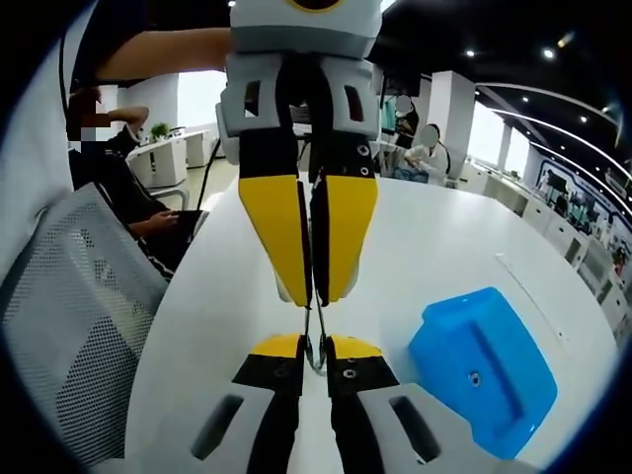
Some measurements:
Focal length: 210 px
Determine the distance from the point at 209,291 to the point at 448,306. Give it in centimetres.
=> Estimated: 25.0 cm.
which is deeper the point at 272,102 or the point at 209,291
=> The farther one is the point at 209,291.
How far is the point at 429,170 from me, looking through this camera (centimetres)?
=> I'd estimate 179.7 cm.
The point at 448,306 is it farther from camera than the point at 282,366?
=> Yes.
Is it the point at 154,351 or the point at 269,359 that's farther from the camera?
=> the point at 154,351
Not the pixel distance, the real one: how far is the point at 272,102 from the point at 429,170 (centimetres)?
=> Around 216.5 cm.
